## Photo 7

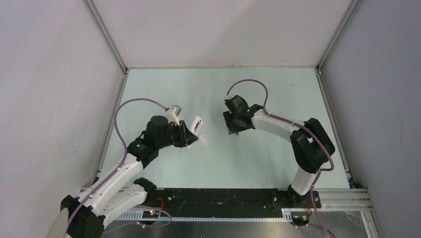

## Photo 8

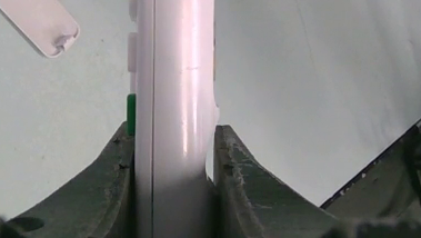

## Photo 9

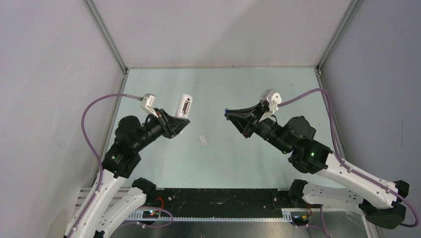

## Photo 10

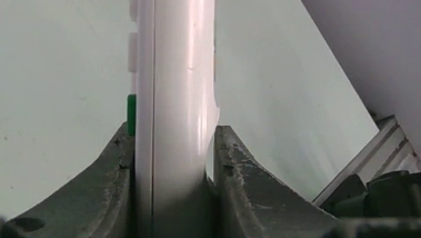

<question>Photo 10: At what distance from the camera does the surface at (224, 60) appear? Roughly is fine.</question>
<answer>Around 64 centimeters.</answer>
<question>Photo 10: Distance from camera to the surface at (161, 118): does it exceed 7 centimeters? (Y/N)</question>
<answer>Y</answer>
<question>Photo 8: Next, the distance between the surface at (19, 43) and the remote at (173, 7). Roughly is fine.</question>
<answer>Approximately 18 centimeters.</answer>
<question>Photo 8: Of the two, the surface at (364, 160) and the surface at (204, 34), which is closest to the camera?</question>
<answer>That would be the surface at (204, 34).</answer>
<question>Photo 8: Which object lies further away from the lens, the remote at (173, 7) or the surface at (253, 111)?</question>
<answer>The farther one is the surface at (253, 111).</answer>
